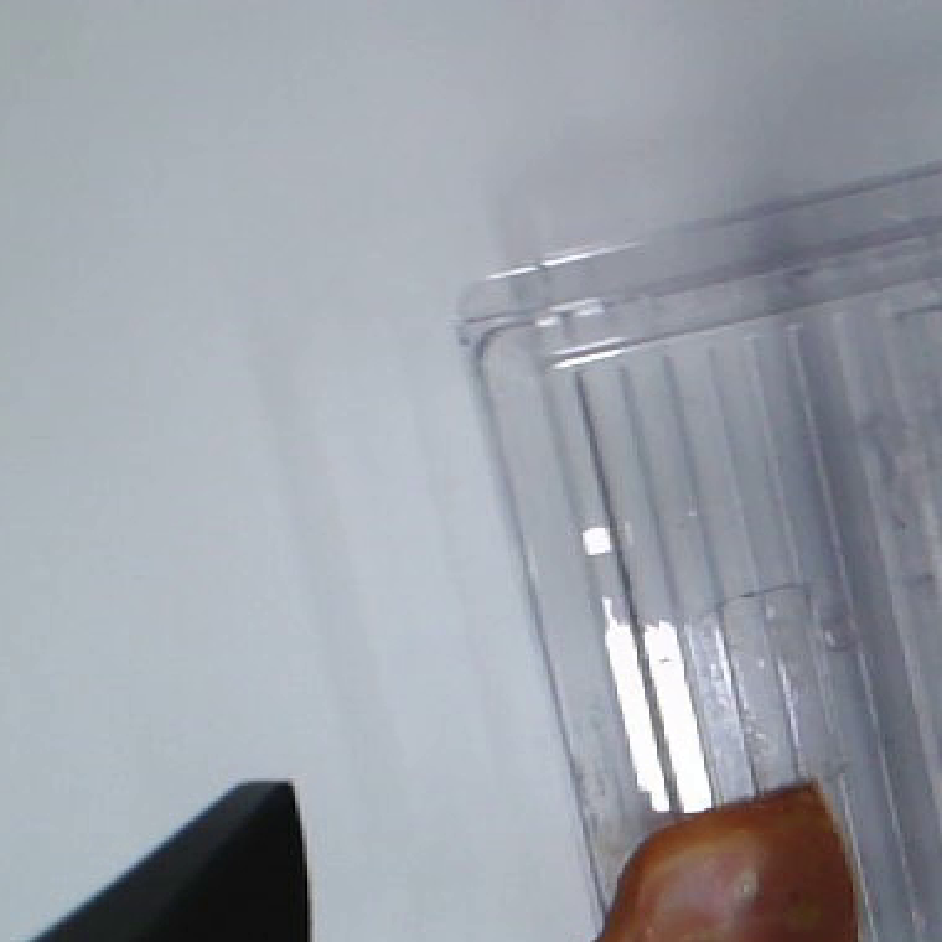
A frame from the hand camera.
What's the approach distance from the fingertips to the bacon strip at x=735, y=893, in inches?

6 in

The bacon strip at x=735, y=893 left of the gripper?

No

